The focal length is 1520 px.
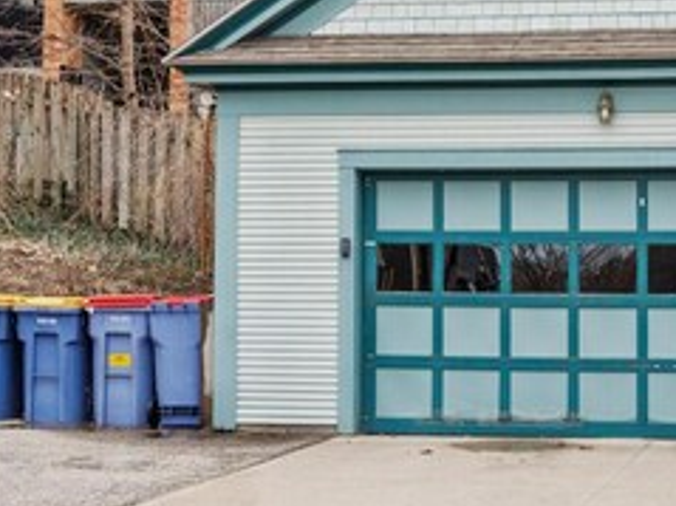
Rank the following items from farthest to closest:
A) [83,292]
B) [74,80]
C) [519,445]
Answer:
[74,80] > [83,292] > [519,445]

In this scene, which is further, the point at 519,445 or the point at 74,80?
the point at 74,80

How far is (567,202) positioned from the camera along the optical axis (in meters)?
13.5

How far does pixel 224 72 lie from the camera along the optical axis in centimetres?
1394

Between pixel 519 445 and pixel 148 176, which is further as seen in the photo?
pixel 148 176

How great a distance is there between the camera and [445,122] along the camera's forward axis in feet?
44.7

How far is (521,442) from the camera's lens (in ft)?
43.5

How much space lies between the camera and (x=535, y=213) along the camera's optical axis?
1358 cm

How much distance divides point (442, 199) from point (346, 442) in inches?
92.5

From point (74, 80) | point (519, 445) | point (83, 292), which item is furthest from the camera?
point (74, 80)

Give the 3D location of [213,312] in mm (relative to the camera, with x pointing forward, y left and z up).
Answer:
(14051, 1114, -534)

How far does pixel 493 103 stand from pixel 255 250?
2.55 metres

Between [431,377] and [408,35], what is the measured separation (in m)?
3.16

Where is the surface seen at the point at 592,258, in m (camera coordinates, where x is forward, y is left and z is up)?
(13.45, -2.27, -0.05)

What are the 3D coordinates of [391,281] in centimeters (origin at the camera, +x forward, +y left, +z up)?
(1397, -50, -26)

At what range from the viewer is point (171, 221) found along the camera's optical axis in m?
19.6

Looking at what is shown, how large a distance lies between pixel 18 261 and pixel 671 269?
317 inches

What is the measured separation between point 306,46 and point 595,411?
4.23 metres

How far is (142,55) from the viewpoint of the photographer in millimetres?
32593

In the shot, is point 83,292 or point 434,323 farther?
point 83,292

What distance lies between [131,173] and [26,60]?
46.7ft

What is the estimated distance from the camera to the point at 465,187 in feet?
45.3

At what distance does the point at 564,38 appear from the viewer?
44.5ft
